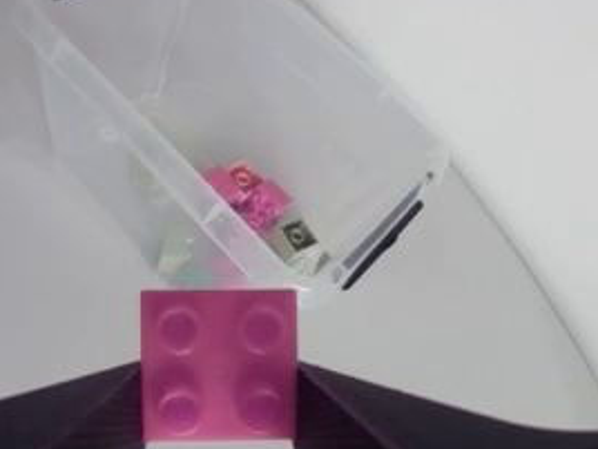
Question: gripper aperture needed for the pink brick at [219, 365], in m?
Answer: It's about 0.030 m across.

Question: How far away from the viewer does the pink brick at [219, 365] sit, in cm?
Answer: The pink brick at [219, 365] sits about 9.8 cm away.

